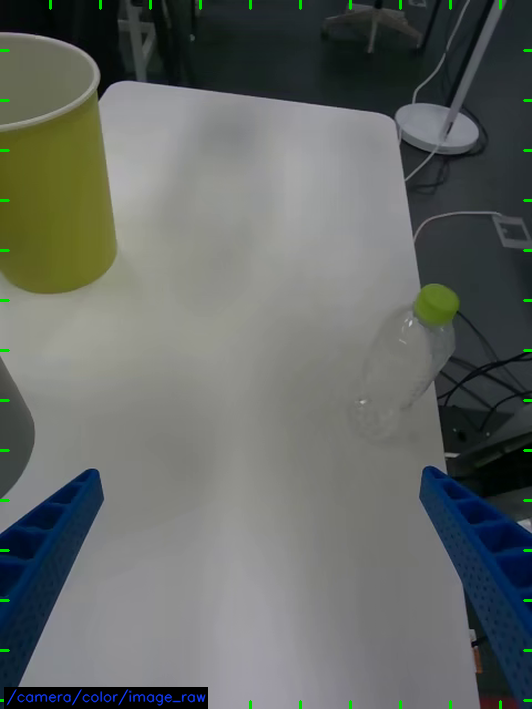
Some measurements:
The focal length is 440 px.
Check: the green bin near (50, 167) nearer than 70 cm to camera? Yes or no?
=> Yes
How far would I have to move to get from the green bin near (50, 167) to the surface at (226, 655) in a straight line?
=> Roughly 47.6 cm
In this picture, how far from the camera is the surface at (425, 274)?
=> Roughly 170.8 cm
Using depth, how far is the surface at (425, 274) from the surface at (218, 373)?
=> Roughly 141.7 cm
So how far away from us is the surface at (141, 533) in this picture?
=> Roughly 40.9 cm
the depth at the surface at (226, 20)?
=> Roughly 312.8 cm
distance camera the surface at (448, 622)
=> Roughly 38.4 cm
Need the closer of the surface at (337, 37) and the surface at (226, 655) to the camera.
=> The surface at (226, 655)
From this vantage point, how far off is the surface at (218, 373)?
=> Roughly 51.6 cm
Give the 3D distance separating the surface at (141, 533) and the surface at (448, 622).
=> Roughly 28.9 cm
